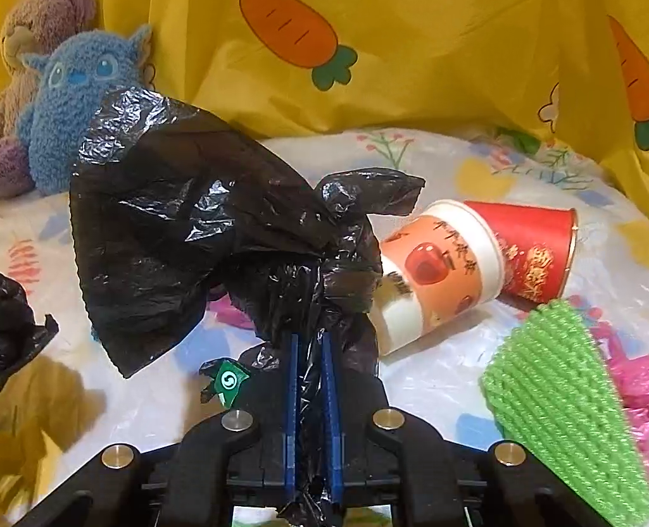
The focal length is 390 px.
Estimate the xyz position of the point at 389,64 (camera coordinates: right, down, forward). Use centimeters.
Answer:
(7.5, -22.5, 39.8)

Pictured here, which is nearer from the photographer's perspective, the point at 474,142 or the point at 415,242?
the point at 415,242

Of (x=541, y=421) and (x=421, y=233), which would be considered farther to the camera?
(x=421, y=233)

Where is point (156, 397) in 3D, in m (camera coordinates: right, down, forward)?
(-0.091, 0.074, 0.191)

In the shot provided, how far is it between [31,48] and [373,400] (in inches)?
25.36

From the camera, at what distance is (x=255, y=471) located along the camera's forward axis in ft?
0.223

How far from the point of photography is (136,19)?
0.394m

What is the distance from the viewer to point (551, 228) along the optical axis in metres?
0.223

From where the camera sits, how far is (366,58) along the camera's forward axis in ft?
1.347

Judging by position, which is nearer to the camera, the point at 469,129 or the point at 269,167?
the point at 269,167

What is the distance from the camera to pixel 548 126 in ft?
1.326

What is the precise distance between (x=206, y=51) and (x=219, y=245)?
370 mm

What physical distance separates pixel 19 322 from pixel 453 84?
0.437 meters

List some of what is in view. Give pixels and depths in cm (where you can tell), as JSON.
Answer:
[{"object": "red paper cup", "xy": [534, 248], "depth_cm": 22.4}, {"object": "orange-and-white paper cup", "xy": [432, 273], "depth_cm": 19.6}, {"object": "green foam mesh sleeve", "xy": [565, 412]}, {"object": "crumpled pink plastic bag", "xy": [648, 393]}, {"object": "thin black plastic trash bag", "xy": [198, 216], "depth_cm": 11.1}]

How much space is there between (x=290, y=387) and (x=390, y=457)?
3.0 cm

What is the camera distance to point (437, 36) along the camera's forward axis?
0.343 meters

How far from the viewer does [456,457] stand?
0.243 feet

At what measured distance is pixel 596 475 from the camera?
0.341 feet
